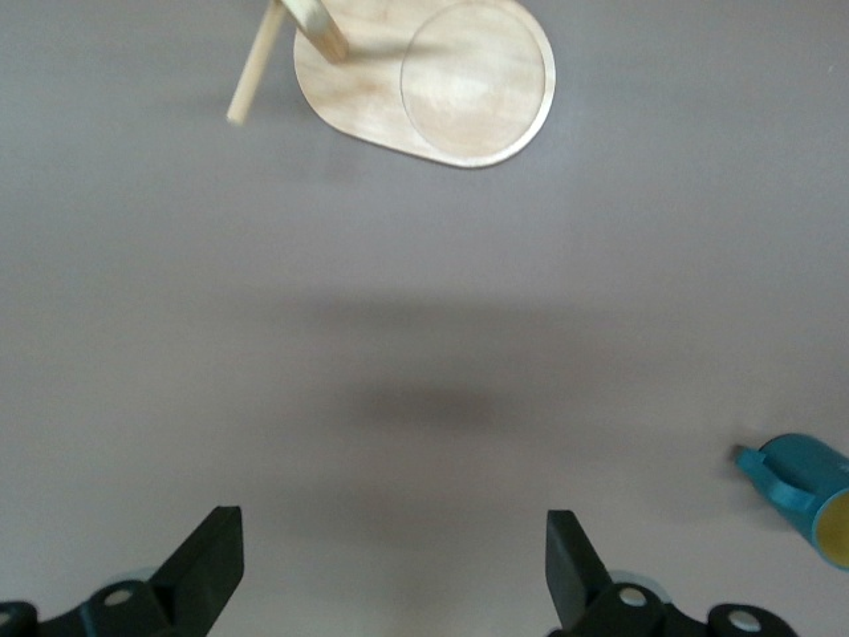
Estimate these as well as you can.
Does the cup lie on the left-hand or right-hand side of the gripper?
right

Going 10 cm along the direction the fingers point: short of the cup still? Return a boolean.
True

